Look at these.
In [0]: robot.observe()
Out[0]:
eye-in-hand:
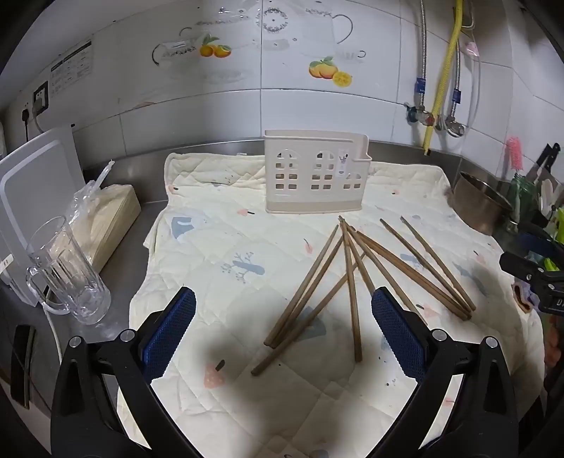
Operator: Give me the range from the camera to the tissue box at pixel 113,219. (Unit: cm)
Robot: about 30.8 cm
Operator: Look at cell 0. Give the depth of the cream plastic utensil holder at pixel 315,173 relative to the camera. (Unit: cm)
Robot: about 35.7 cm
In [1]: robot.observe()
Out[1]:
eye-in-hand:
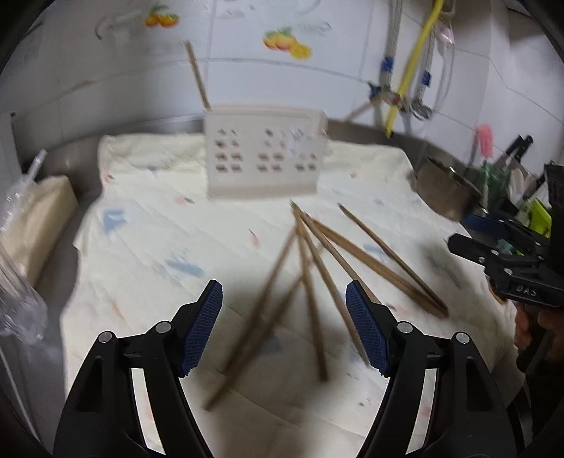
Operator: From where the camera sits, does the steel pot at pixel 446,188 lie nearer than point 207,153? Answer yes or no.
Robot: no
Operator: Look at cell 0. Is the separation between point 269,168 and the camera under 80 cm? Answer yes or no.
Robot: yes
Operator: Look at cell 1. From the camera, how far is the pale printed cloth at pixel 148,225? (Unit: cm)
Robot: about 26.0 cm
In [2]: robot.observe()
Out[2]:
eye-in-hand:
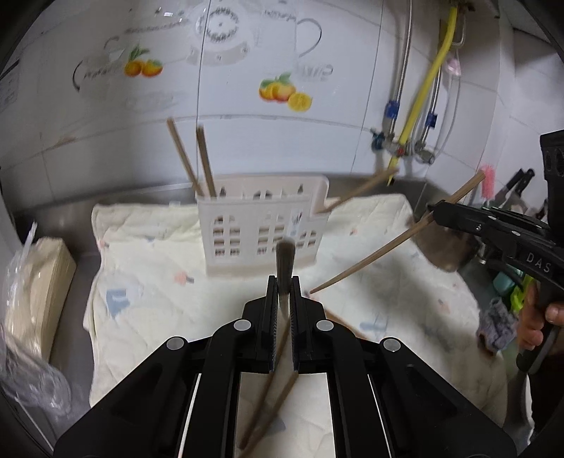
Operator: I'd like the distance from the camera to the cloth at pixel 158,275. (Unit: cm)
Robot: about 30.1 cm
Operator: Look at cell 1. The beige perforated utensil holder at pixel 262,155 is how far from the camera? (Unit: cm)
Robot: about 30.1 cm
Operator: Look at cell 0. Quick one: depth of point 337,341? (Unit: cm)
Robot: about 20.3 cm
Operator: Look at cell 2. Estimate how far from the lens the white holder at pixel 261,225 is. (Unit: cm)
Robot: about 28.7 cm
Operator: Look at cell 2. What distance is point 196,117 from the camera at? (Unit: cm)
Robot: about 29.6 cm
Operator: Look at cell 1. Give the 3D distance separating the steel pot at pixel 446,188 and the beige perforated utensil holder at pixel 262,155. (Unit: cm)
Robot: about 38.5 cm
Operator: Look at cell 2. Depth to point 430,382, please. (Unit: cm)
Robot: about 4.3 cm
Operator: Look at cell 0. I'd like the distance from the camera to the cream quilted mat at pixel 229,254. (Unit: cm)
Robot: about 30.8 cm
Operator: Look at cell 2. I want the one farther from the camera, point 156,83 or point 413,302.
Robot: point 413,302
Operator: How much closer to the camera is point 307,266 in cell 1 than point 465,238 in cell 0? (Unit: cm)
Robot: 9.1 cm
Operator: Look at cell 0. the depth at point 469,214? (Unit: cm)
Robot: about 37.2 cm
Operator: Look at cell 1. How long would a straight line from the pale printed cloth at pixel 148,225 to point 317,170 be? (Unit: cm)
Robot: about 27.7 cm
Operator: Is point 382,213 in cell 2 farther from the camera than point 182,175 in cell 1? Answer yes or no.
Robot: yes
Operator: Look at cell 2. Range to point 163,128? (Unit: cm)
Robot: about 28.3 cm
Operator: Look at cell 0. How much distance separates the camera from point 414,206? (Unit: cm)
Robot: about 43.7 cm
